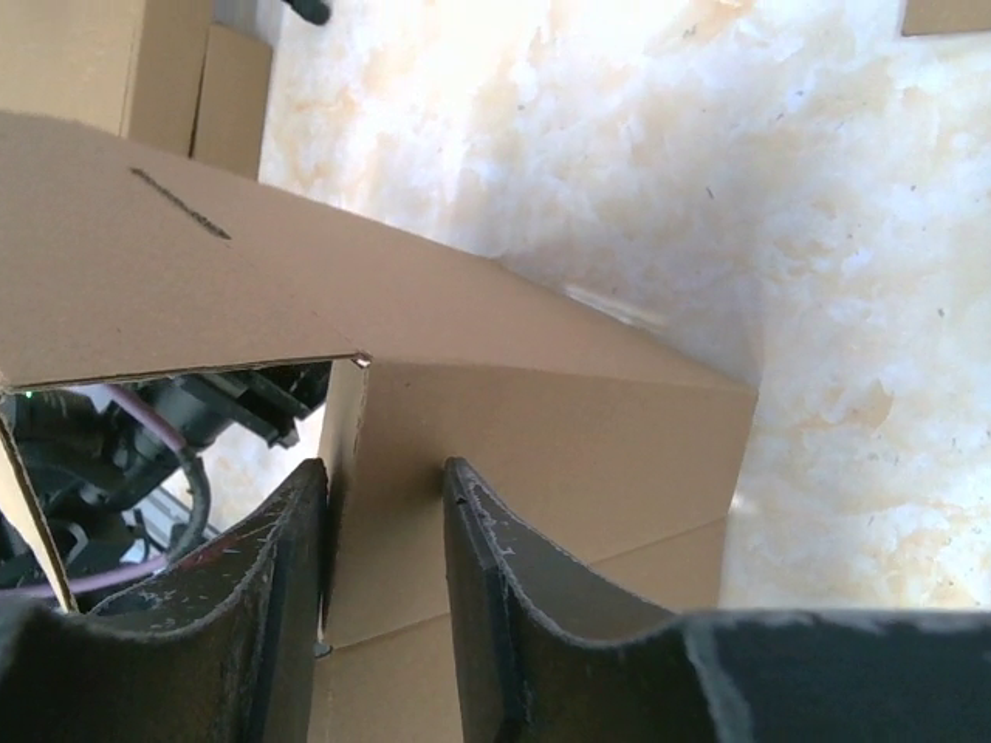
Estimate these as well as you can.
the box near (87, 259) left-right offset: left 0.062 m
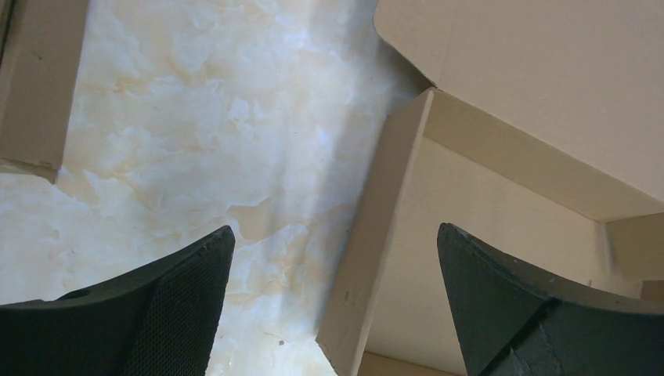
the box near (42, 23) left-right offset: left 0.151 m
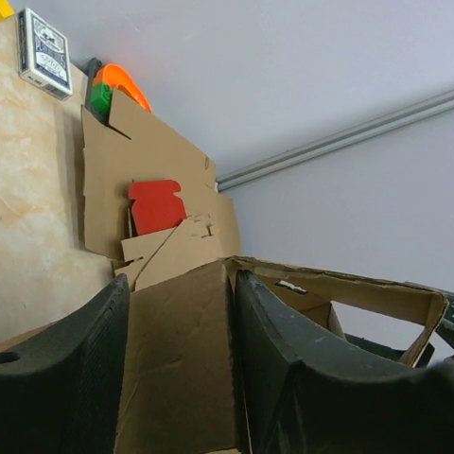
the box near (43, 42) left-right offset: left 0.170 m
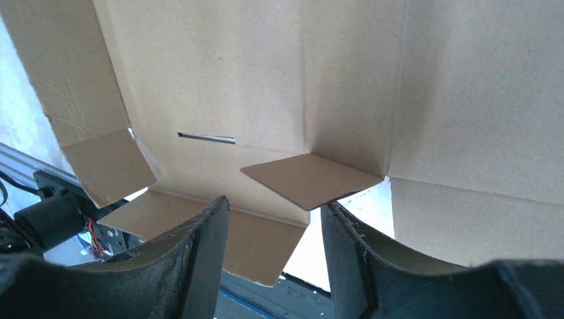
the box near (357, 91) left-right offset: right 0.048 m
